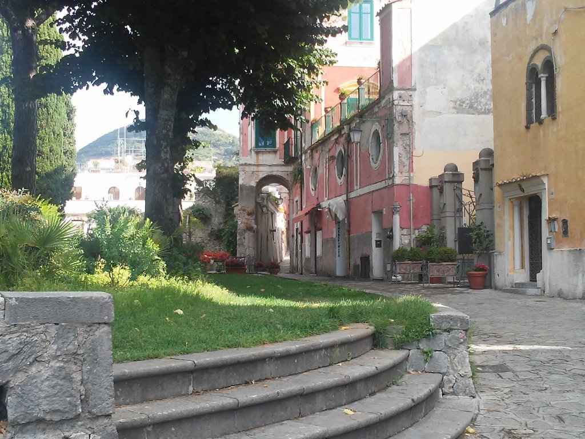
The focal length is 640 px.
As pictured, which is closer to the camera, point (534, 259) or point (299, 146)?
point (534, 259)

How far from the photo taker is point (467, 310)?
11617mm

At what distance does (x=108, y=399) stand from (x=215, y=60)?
12.3 metres

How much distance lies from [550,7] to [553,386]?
36.4ft

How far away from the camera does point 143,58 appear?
14.5m

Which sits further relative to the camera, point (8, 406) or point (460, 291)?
point (460, 291)

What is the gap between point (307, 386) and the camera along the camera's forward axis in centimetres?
450

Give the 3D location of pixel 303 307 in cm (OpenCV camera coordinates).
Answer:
(14, 106, 778)

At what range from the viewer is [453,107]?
2147 cm

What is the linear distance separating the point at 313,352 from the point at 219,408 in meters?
1.31

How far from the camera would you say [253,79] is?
15.6 meters

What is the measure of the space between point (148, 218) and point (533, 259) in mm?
9743

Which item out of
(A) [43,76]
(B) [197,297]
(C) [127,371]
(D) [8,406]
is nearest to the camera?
(D) [8,406]

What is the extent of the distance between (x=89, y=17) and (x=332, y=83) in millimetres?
17001

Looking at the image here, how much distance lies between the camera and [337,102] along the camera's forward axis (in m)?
30.0

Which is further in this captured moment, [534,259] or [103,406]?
[534,259]

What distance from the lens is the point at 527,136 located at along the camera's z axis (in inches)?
611

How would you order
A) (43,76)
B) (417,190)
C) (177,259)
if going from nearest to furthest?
(177,259) < (43,76) < (417,190)

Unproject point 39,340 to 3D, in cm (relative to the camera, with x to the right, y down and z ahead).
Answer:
(-126, 60, 319)

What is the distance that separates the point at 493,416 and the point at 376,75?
19400mm

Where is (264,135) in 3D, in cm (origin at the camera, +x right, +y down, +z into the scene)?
(-78, -231, 1770)

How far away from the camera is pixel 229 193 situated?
41.9 metres

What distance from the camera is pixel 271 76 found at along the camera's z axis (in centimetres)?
1577
